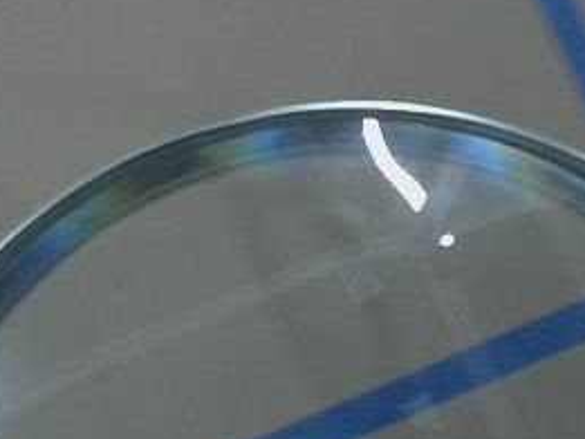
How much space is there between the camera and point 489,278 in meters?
0.277

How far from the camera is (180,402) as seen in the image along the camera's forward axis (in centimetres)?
28.3

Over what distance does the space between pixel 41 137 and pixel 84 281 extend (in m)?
0.041

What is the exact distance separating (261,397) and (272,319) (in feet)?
0.068

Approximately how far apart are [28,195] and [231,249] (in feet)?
0.191

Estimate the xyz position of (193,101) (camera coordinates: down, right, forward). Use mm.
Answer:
(-32, -27, 285)

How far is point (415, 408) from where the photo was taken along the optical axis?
0.914ft

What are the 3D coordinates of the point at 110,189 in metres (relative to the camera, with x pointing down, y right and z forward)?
(-0.006, -0.036, 0.205)

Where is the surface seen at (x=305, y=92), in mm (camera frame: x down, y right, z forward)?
(-35, 4, 284)

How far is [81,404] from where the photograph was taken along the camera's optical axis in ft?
0.933

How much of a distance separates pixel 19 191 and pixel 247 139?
10.2 cm

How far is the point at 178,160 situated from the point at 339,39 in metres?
0.092

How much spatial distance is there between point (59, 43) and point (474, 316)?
13.6cm

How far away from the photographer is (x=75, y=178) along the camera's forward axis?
11.28 inches

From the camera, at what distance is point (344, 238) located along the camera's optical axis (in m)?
0.280

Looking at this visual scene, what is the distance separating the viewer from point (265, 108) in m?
0.284

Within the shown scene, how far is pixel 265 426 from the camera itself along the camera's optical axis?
0.281 metres

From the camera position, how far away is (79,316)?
28.5 cm
